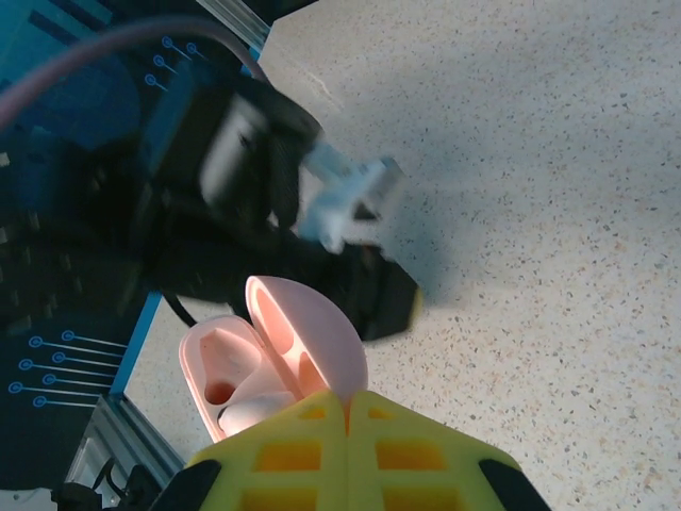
Say the depth of the pink charging case @ (226, 357).
0.11 metres
The surface at (468, 46) vs the surface at (316, 434): is the first one farther from the camera?
Yes
Please tell me whether the surface at (65, 272) or the surface at (603, 303) is farther from the camera.
The surface at (603, 303)
What's the length of the vector from the pink charging case @ (226, 357) to the surface at (367, 172)?
0.19 metres
